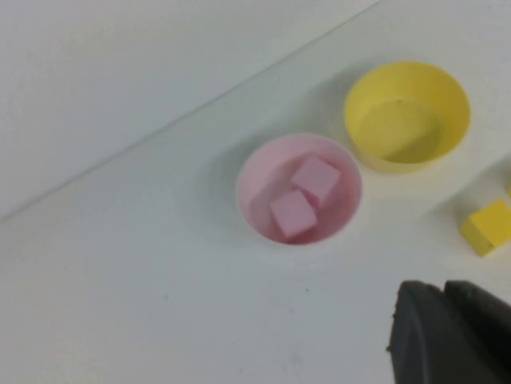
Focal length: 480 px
1. For a two-finger grasp, how wide is the pink cube at 293,214? [cm] Roughly is fine.
Approximately 4 cm
2. how far is the pink bowl at 265,175 from the outer yellow cube at 487,230 in real life
[cm] Roughly is fine.
Approximately 22 cm
